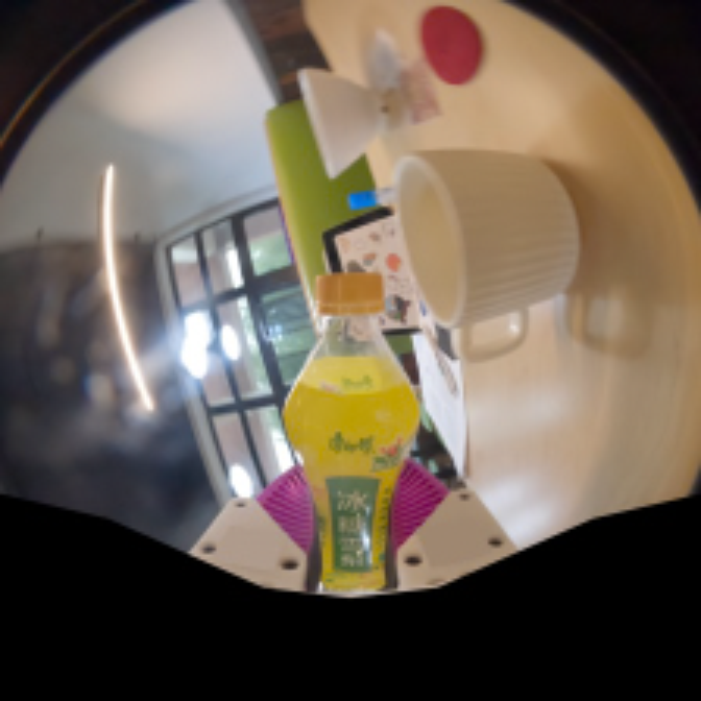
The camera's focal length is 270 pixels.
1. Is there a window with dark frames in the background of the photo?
Yes, a window with dark frames is visible in the background.
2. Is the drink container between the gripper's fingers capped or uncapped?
It is capped.
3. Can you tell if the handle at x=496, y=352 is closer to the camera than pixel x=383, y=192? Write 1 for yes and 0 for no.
1
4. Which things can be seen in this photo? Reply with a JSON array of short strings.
["bottle of yellow drink", "ribbed white mug", "white cone-shaped object", "round red object", "green object", "dark-edged item with a printed pattern", "small blue object", "white paper", "light wooden table", "dark-framed window", "strip light", "gripper fingers with purple pads"]
